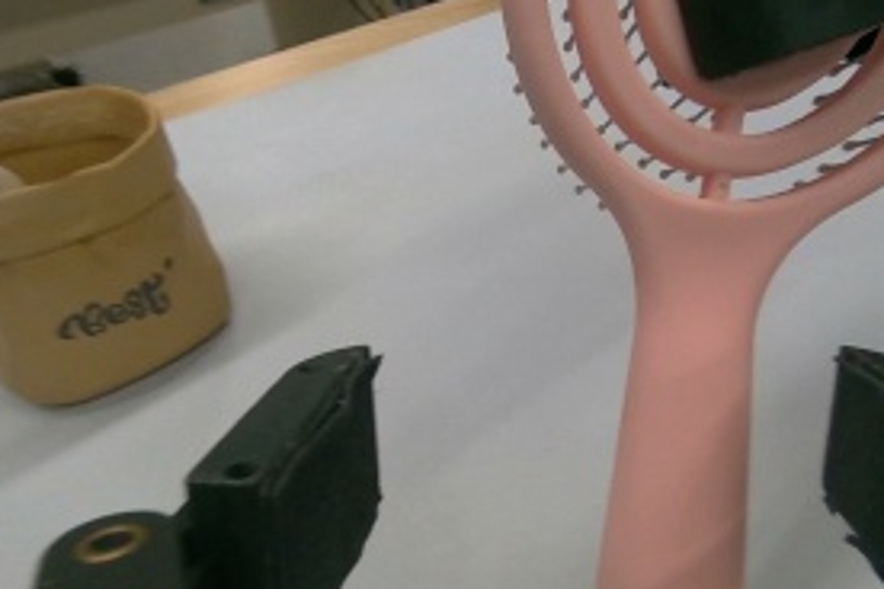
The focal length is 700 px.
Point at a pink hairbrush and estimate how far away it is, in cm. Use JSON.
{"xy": [654, 129], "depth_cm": 10.0}
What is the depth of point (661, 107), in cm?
9.9
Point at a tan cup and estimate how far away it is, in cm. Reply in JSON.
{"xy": [81, 280], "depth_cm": 20.8}
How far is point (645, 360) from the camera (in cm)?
11.0
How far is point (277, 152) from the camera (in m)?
0.356
